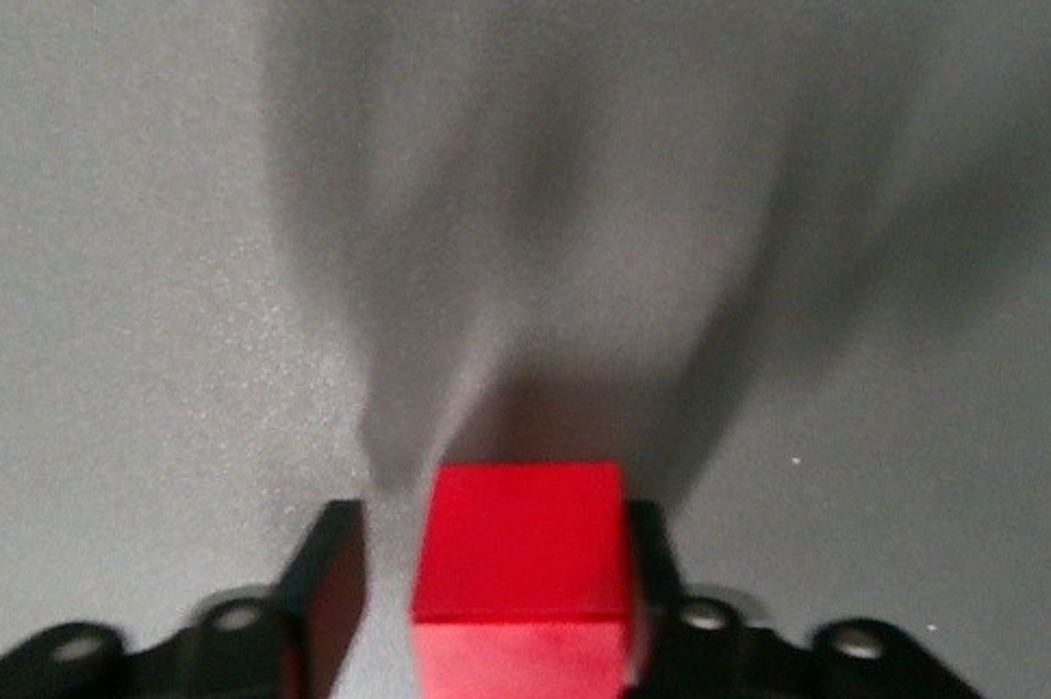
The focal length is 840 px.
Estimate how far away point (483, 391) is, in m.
0.158
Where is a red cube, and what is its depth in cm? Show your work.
Pixel: (520, 595)
Endpoints: (411, 604), (628, 604)
Size in pixels = 628 - 411 = 217 px
Physical size ≈ 3.4 cm
Depth = focal length × physical size / size in pixels = 840 × 3.4 / 217 = 13.2 cm
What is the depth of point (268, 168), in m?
0.139
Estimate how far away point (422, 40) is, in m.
0.129
